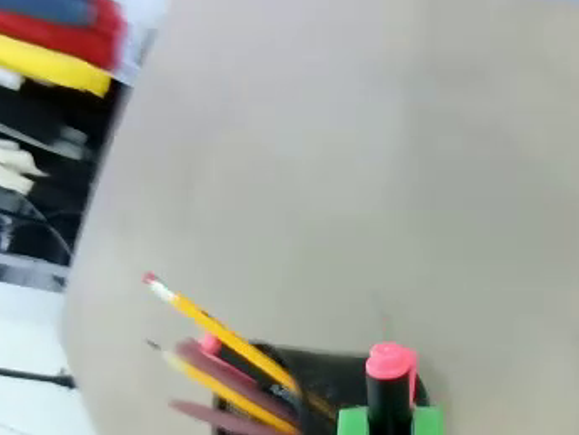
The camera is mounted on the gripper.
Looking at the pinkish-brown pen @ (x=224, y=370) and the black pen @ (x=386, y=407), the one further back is the pinkish-brown pen.
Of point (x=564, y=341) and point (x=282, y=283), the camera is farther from point (x=282, y=283).
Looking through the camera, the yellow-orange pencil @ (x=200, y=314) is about 32.2 cm away.
